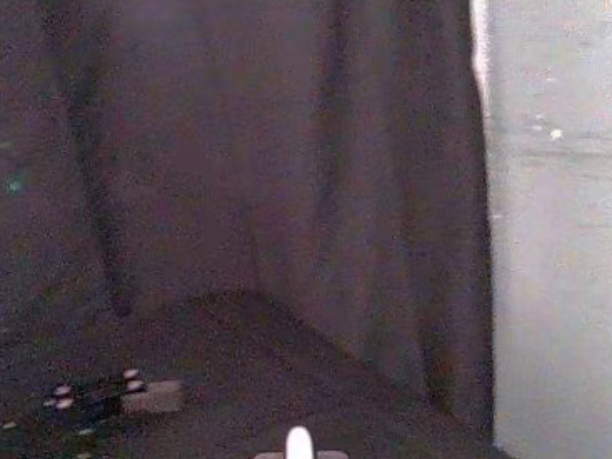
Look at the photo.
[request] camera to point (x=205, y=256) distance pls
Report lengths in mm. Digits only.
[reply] 814
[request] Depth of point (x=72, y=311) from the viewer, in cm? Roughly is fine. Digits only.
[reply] 77
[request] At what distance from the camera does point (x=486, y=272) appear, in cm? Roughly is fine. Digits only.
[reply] 88
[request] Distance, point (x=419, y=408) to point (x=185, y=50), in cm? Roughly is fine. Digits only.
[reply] 45
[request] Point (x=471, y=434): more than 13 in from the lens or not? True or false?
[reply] true
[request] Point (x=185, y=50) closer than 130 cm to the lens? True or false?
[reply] true
